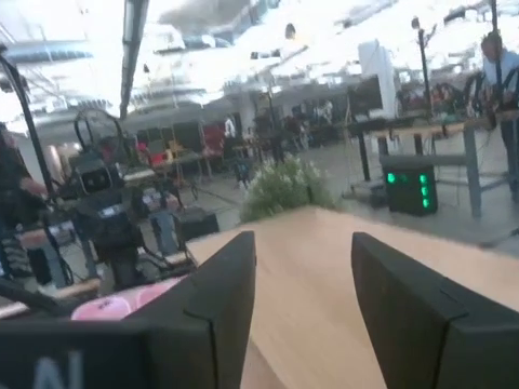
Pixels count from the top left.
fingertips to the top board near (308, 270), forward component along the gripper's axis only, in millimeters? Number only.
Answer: 160
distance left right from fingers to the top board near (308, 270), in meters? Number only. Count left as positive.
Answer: -0.018
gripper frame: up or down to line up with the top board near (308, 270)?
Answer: down
